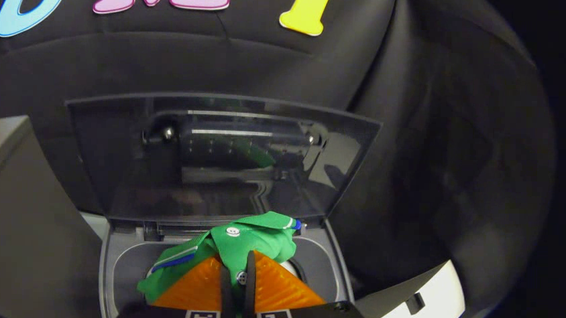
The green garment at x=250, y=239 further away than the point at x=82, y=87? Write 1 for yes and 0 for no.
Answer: 0
